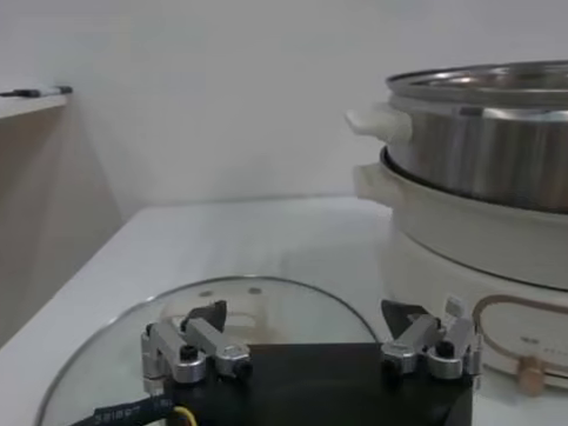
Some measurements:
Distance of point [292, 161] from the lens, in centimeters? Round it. 69
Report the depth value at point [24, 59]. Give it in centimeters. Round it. 64
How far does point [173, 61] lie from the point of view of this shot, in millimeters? 631
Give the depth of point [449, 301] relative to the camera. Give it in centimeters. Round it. 31
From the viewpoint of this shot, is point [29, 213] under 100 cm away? yes
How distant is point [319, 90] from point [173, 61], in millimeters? 243
